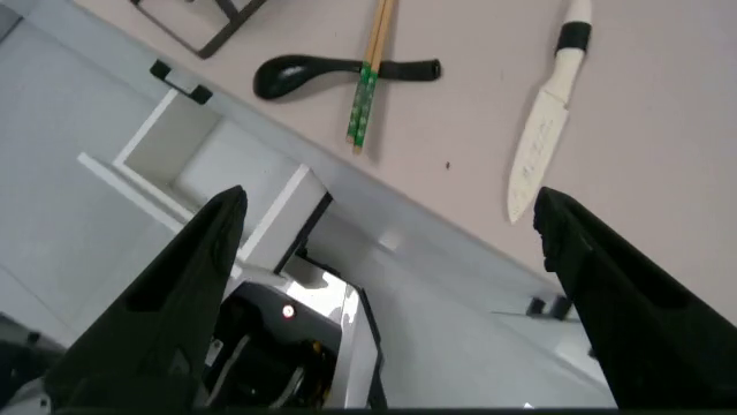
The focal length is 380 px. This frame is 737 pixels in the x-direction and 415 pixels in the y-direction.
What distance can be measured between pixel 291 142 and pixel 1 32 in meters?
1.72

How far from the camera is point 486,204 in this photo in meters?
0.29

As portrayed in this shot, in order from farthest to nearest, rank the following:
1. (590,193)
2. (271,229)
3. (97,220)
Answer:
(97,220), (271,229), (590,193)

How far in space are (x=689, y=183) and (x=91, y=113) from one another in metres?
1.61

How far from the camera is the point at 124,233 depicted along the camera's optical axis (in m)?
1.20

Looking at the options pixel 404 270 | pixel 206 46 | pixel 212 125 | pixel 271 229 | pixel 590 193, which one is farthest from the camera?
pixel 404 270

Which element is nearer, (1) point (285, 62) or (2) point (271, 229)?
(1) point (285, 62)

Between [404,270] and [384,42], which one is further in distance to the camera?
[404,270]

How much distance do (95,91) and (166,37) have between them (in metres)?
1.22

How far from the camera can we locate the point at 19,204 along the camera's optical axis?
4.207ft

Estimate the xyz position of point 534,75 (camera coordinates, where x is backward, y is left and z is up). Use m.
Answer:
(-0.317, -0.144, 0.115)

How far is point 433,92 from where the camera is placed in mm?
323

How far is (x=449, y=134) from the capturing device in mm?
311

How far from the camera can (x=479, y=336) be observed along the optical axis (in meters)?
0.97

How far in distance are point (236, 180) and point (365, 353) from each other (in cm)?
46.6

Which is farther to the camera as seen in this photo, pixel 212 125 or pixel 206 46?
pixel 212 125

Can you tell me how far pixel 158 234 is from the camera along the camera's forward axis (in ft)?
3.86

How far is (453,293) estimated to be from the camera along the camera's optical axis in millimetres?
991

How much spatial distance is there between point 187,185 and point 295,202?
1.010 ft

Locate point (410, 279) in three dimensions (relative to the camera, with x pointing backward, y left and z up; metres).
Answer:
(-1.021, -0.119, -0.190)

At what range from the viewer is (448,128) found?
1.024 ft

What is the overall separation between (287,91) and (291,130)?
0.03 metres

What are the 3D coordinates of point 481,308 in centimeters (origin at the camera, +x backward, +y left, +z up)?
(-97.5, -30.1, -25.8)
